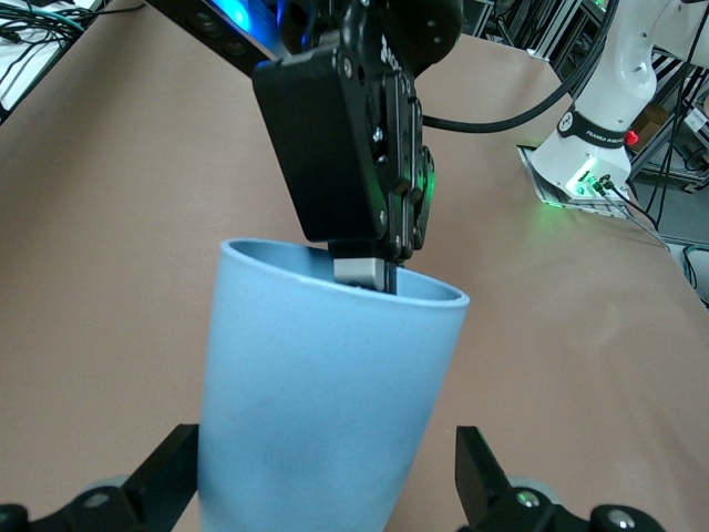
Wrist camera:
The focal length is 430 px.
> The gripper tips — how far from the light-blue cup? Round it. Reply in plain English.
5 centimeters away.
